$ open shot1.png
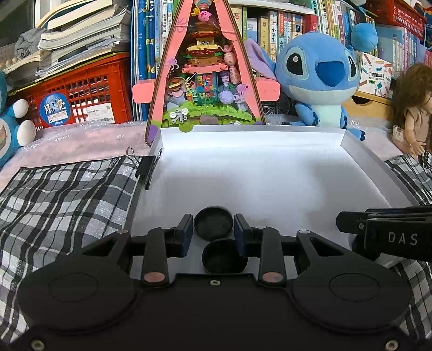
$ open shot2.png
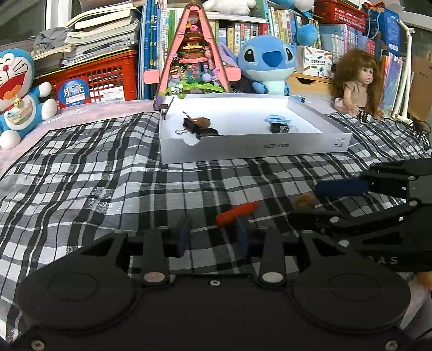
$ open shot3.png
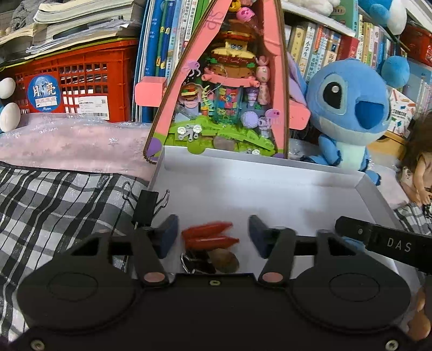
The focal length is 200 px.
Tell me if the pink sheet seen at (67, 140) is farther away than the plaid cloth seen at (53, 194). Yes.
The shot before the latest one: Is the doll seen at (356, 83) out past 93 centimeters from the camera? No.
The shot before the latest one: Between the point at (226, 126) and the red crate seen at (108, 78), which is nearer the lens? It looks like the point at (226, 126) is nearer.
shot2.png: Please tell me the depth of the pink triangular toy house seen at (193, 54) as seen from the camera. I'd estimate 38.6 centimeters.
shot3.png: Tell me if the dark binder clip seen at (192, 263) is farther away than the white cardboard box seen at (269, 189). No.
